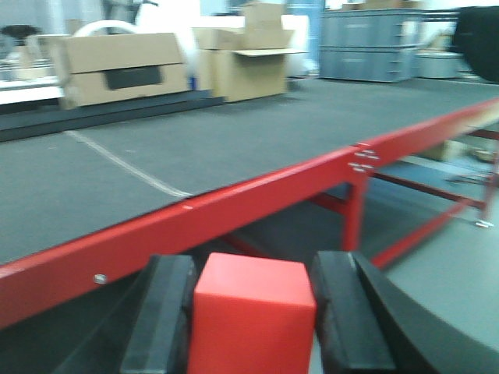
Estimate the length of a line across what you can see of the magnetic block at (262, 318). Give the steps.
Actual size: about 3.1 cm
Edge pixels: (193, 312), (314, 323)
Size in the image = sqrt((314 - 193)^2 + (323 - 312)^2) = 121 px
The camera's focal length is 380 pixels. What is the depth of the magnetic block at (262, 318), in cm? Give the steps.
Depth = focal length * actual size / size in the image = 380 * 3.1 / 121 = 9.7 cm
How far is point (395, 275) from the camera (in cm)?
170.6
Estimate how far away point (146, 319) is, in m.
0.08
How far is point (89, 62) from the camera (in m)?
1.38
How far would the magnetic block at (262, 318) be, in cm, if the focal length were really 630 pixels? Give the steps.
Depth = focal length * actual size / size in the image = 630 * 3.1 / 121 = 16.1 cm
